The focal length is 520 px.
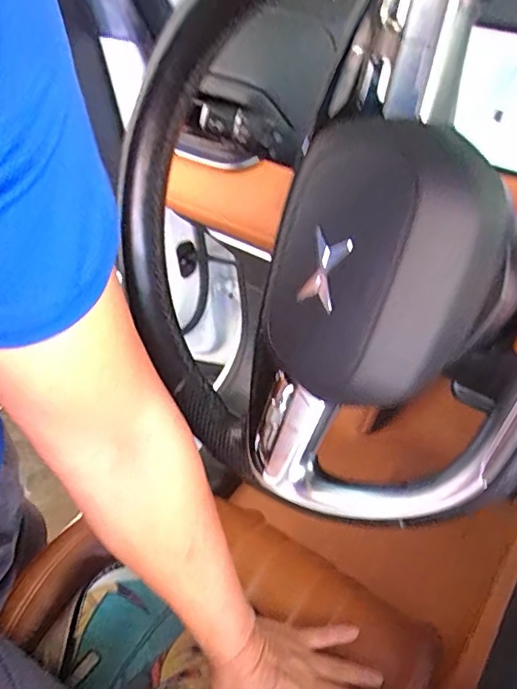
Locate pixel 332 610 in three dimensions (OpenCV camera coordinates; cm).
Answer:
(7.9, 28.6, 51.2)

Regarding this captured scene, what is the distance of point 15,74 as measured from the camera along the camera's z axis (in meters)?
0.18

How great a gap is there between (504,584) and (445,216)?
846mm

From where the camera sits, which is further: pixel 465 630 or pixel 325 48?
pixel 465 630

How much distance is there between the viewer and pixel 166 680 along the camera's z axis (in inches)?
19.24

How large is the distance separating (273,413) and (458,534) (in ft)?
2.40

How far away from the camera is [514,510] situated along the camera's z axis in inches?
34.94

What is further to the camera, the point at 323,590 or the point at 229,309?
the point at 229,309

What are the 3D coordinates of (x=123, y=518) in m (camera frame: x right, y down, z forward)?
(-0.092, 0.121, 0.348)

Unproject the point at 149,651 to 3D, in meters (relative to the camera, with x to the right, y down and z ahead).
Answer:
(-0.117, 0.331, 0.519)

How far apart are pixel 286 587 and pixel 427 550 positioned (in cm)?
52.9

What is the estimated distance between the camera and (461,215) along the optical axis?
29.4 cm

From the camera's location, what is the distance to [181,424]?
362mm

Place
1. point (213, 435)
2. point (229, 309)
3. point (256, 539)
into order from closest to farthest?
point (213, 435)
point (256, 539)
point (229, 309)

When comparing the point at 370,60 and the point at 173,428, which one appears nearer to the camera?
the point at 370,60

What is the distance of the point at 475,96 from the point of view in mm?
495

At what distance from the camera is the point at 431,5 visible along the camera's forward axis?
0.27m

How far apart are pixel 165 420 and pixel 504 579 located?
826 millimetres

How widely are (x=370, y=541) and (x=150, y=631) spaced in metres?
0.60

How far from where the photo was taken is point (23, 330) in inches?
9.21

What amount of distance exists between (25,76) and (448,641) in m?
1.05

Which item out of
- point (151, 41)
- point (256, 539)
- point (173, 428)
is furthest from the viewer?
point (151, 41)

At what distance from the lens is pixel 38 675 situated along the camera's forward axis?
453 millimetres
